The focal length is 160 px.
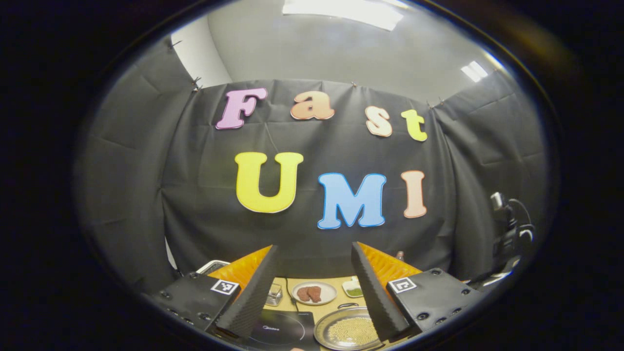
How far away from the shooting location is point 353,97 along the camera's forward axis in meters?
0.96

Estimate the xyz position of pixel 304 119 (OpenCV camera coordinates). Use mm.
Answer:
(-50, -397, 877)

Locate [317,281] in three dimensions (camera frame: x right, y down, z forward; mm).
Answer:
(26, 673, 709)

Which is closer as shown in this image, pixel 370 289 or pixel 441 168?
pixel 370 289

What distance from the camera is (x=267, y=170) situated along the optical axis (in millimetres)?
785

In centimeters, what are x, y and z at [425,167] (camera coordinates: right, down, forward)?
(79.4, -8.2, 88.7)

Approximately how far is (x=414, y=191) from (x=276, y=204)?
832mm

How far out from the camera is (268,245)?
2.360ft

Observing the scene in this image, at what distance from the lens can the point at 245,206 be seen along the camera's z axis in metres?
0.72

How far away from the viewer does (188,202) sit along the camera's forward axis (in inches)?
26.41

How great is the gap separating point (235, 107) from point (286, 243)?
1.02 metres

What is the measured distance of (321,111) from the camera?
0.92 m

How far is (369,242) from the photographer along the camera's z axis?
77.3 centimetres

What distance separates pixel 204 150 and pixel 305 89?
0.82m

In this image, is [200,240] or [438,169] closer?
[200,240]

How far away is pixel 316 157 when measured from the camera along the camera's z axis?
2.688 ft

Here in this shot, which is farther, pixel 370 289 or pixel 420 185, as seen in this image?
pixel 420 185

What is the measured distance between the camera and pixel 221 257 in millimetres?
676

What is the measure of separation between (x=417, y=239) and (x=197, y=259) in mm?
1430

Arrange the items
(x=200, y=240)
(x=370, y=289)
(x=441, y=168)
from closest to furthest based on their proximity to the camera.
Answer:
(x=370, y=289)
(x=200, y=240)
(x=441, y=168)

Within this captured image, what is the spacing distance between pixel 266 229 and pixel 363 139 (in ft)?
2.60

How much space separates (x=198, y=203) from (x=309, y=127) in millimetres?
802

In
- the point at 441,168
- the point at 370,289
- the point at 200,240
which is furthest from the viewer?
the point at 441,168
